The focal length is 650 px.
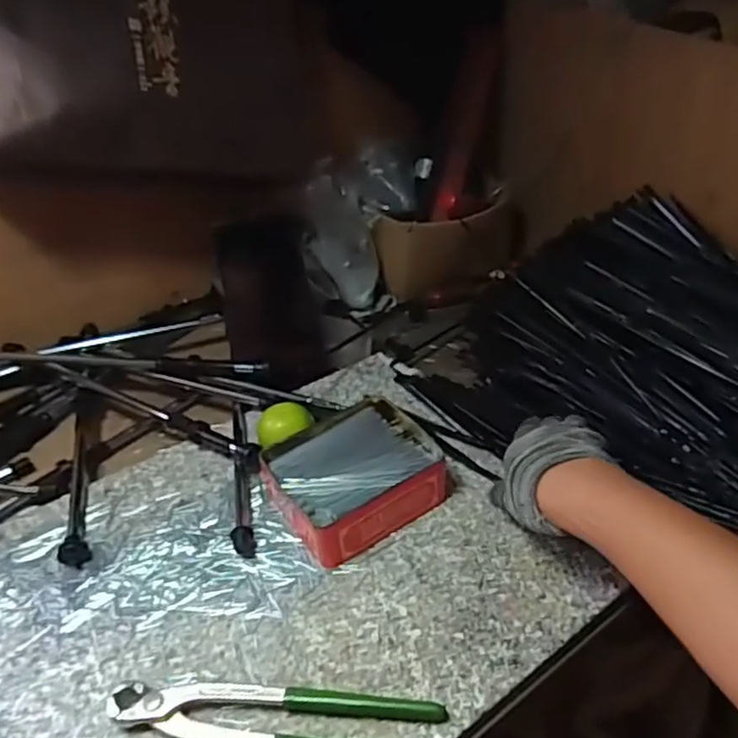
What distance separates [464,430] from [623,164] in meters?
0.37

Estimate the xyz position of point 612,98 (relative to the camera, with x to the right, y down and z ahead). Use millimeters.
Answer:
(272, -294, 708)

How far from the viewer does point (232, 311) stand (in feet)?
2.23

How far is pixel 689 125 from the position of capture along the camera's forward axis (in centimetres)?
63.2

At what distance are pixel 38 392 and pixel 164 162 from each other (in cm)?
27.3

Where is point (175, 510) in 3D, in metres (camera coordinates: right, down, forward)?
(-0.153, 0.119, 0.555)

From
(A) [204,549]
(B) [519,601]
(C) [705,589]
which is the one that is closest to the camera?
(C) [705,589]

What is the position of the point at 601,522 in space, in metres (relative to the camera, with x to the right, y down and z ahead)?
(0.143, 0.094, 0.374)

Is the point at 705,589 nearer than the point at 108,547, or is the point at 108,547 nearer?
the point at 705,589

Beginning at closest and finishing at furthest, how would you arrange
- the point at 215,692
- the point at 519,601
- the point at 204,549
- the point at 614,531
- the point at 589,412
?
the point at 614,531, the point at 215,692, the point at 519,601, the point at 204,549, the point at 589,412

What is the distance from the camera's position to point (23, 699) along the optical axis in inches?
17.24

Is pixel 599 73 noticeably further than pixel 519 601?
Yes

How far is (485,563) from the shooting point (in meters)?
0.48

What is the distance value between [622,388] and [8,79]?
54.9 cm

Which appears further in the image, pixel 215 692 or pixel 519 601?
pixel 519 601

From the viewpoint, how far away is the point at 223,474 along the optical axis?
58.1 cm

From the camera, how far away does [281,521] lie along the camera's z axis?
528 millimetres

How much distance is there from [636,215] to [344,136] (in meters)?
0.35

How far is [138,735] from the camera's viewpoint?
16.14 inches

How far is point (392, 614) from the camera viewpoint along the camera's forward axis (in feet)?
1.50

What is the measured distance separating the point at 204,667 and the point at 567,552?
10.68 inches

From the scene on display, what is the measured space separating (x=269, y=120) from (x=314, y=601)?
492 mm

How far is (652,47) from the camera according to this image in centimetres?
64.4
